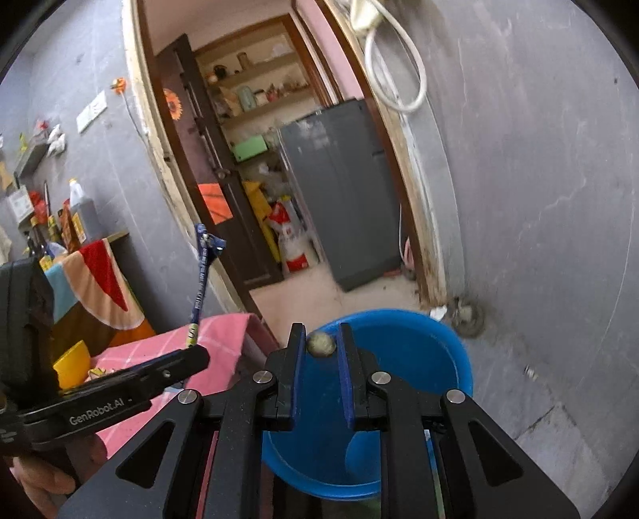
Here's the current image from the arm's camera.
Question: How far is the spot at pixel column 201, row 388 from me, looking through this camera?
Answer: ~223 mm.

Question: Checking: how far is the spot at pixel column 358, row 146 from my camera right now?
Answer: ~988 mm.

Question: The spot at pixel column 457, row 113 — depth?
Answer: ~480 mm.

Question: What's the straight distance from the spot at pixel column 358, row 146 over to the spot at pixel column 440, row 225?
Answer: ~521 mm.

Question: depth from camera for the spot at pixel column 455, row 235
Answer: ~751 mm.

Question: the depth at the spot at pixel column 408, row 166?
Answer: ~686 mm.

